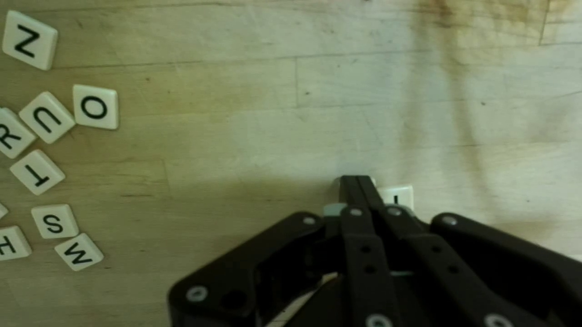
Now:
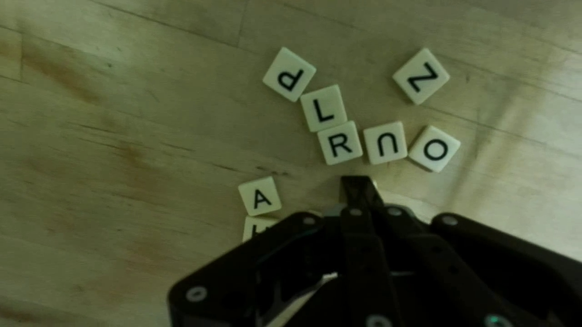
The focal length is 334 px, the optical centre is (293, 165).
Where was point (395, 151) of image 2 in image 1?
[59, 123]
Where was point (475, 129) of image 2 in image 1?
[124, 72]
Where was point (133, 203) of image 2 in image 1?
out of view
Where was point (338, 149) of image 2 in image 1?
[7, 140]
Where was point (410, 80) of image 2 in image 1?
[17, 48]
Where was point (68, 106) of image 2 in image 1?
out of view
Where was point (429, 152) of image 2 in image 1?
[90, 112]
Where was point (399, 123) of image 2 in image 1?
[44, 94]
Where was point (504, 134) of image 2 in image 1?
[155, 66]
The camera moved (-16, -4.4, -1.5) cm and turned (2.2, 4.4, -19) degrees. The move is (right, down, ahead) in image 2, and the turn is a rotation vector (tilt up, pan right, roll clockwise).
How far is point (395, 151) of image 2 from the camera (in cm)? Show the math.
In image 1: (59, 123)
Lens distortion: small
Without the rotation = (59, 123) rotated by (-2.2, -4.4, 19) degrees = (48, 52)
Disparity in x = 48 - 395 = -347 px
Pixels from centre = 48 - 293 = -245 px
Depth = (focal length * move right - pixels from centre * move ahead) / disparity = (334 * (-16) - (-245) * (-1.5)) / (-347) = (-5344 - 367.5) / (-347) = -5711.5 / (-347) = 16.5 cm
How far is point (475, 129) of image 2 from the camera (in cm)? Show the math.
In image 1: (124, 72)
Lens distortion: small
Without the rotation = (124, 72) rotated by (-2.2, -4.4, 19) degrees = (133, 27)
Disparity in x = 133 - 475 = -342 px
Pixels from centre = 133 - 293 = -160 px
Depth = (focal length * move right - pixels from centre * move ahead) / disparity = (334 * (-16) - (-160) * (-1.5)) / (-342) = (-5344 - 240) / (-342) = -5584 / (-342) = 16.3 cm
